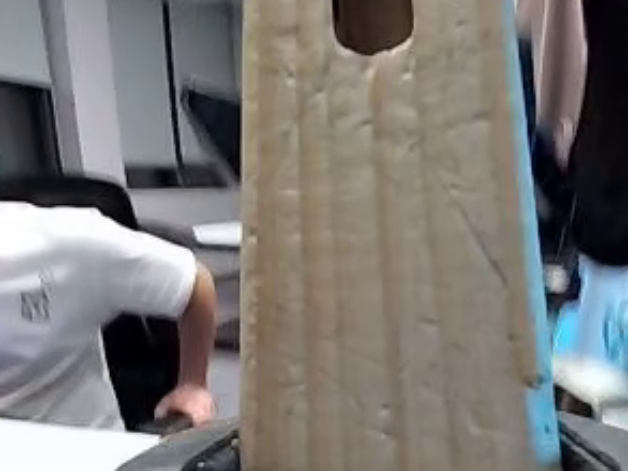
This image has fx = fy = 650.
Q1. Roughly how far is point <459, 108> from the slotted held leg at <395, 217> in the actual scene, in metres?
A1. 0.017 metres

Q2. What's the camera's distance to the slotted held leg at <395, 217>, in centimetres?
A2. 8.6 centimetres

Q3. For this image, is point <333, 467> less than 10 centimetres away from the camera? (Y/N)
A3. Y

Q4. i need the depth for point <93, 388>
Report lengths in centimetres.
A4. 129.7 centimetres

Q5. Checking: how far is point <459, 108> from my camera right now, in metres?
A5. 0.089 metres

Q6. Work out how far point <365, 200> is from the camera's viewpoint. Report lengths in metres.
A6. 0.088 metres

